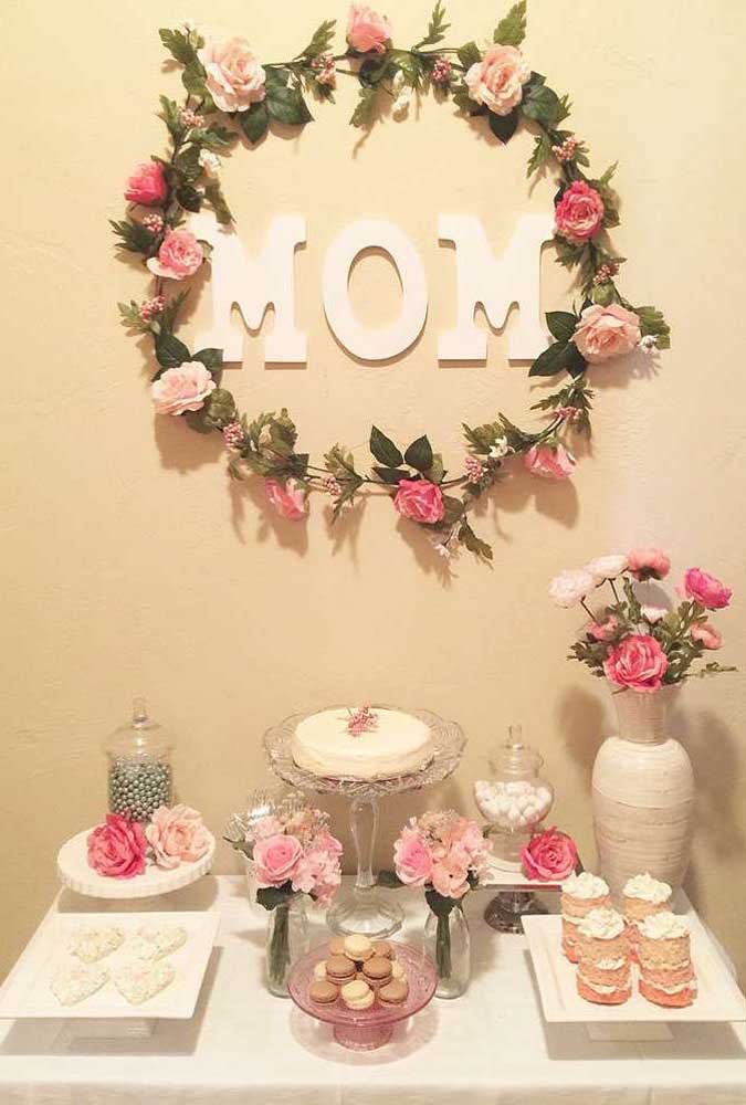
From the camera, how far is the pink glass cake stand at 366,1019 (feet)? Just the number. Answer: 6.7
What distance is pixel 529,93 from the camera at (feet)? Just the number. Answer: 7.8
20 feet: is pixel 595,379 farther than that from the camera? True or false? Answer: false
